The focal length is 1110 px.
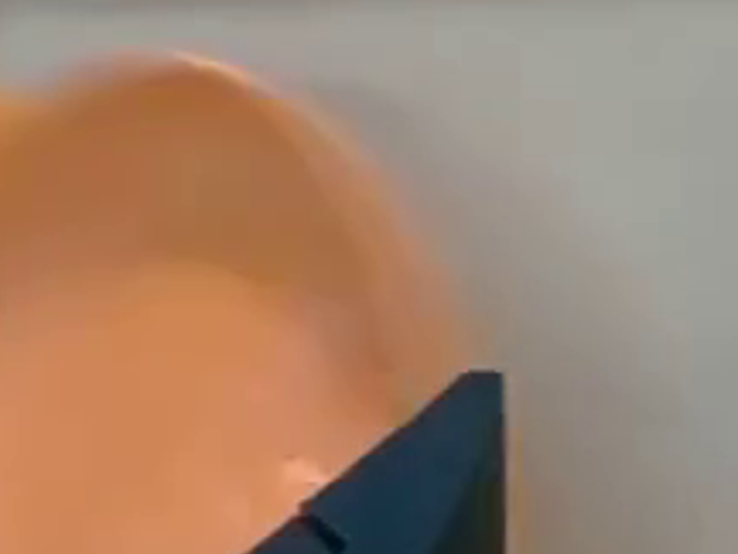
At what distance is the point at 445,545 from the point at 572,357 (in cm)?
12.1

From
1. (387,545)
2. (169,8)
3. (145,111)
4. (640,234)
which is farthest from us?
(169,8)

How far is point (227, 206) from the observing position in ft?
0.813

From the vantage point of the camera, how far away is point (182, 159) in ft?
0.828

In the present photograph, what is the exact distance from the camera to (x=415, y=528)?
0.072 metres

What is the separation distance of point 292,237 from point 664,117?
0.084 metres

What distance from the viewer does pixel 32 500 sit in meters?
0.294

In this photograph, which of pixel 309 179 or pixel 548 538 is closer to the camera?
pixel 548 538

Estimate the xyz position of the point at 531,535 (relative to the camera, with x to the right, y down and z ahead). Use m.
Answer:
(0.028, 0.044, 0.188)

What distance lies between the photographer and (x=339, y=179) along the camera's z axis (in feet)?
0.629

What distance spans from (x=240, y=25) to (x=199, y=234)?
5.7cm

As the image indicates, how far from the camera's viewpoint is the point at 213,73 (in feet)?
0.735

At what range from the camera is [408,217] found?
0.223 meters

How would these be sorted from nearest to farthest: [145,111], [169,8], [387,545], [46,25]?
[387,545] < [145,111] < [169,8] < [46,25]

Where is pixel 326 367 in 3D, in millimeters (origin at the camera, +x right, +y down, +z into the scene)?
(-8, 18, 224)

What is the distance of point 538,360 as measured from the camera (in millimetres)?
193

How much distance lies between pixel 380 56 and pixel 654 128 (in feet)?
0.247

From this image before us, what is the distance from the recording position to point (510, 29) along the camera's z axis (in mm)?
212

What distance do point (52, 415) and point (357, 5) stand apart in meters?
0.130

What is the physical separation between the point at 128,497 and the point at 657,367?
14.3cm

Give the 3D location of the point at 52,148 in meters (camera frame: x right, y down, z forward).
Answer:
(-0.075, -0.031, 0.282)

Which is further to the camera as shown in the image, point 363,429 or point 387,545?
point 363,429
